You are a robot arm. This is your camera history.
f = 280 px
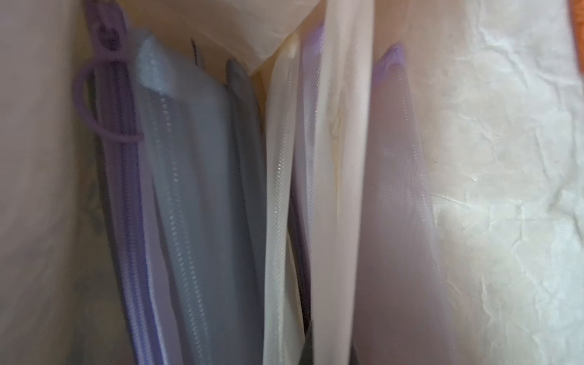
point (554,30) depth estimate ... 9.2cm
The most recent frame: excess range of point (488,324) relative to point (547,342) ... 2.3cm
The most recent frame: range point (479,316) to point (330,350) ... 12.1cm
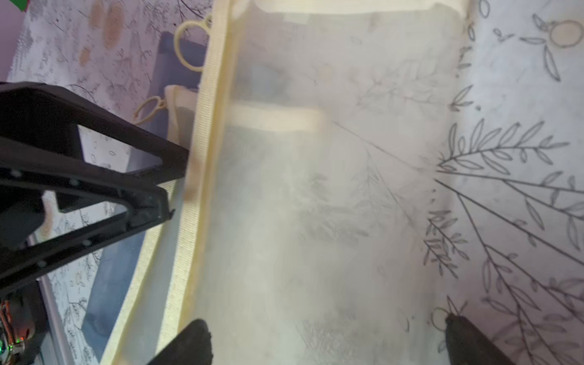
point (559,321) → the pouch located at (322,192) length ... 9.2cm
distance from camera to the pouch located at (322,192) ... 12.9cm
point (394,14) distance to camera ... 11.2cm
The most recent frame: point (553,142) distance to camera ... 7.9cm
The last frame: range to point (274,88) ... 14.8cm
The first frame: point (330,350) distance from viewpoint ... 7.8cm
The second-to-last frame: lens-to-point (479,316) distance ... 14.7cm
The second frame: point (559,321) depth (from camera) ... 7.6cm
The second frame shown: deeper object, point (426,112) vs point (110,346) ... Point (110,346)
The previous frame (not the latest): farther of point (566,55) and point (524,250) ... Point (524,250)
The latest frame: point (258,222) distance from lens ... 15.1cm
